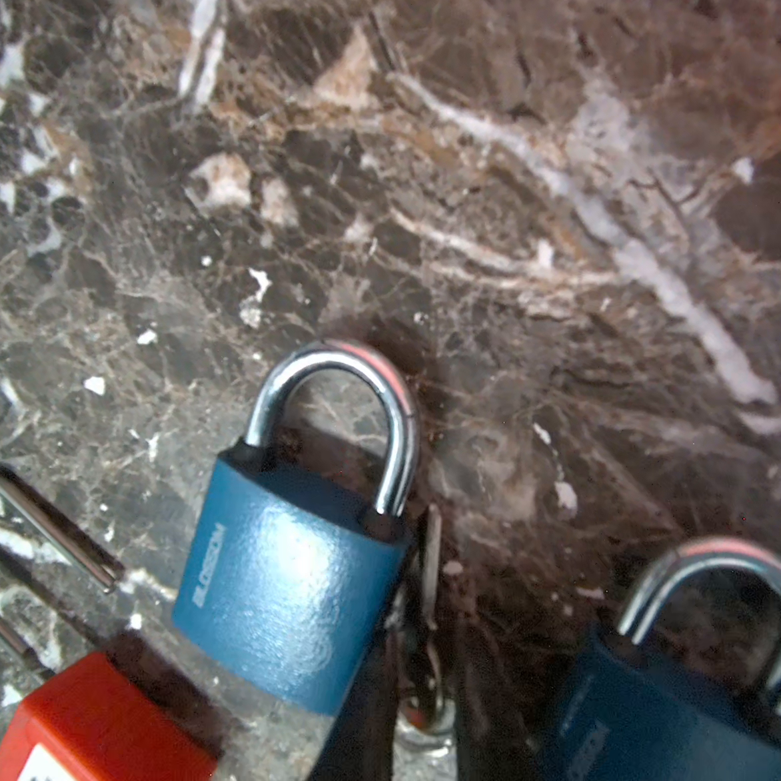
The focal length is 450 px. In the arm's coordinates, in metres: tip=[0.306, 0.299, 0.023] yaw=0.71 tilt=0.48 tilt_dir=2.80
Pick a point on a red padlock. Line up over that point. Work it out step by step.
Red padlock: pixel (87, 729)
Spot straight below the gripper: (423, 633)
Offset right in the image ≈ -0.080 m
Offset up in the image ≈ -0.025 m
Image right, in the arm's axes = (cos(yaw), sin(yaw)) = (cos(0.71), sin(0.71)) = (0.758, 0.652)
Image up, in the arm's axes = (-sin(yaw), cos(yaw)) = (-0.652, 0.758)
Move = offset right * image right + offset up * image up = -0.080 * (0.758, 0.652) + (-0.025) * (-0.652, 0.758) = (-0.044, -0.071) m
Target = tip + move = (0.306, 0.299) + (-0.044, -0.071) = (0.262, 0.228) m
Distance to move = sqrt((-0.044)^2 + (-0.071)^2) = 0.084 m
Lined up before the move (within 0.02 m)? 0.084 >= 0.02, so no
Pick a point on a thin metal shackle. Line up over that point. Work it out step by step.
Thin metal shackle: pixel (331, 354)
Spot straight below the gripper: (423, 633)
Offset right in the image ≈ -0.017 m
Offset up in the image ≈ 0.057 m
Image right, in the arm's axes = (cos(yaw), sin(yaw)) = (cos(0.71), sin(0.71)) = (0.758, 0.652)
Image up, in the arm's axes = (-sin(yaw), cos(yaw)) = (-0.652, 0.758)
Move = offset right * image right + offset up * image up = -0.017 * (0.758, 0.652) + 0.057 * (-0.652, 0.758) = (-0.050, 0.032) m
Target = tip + move = (0.306, 0.299) + (-0.050, 0.032) = (0.256, 0.331) m
Distance to move = sqrt((-0.050)^2 + 0.032^2) = 0.059 m
Lined up before the move (within 0.02 m)? 0.059 >= 0.02, so no
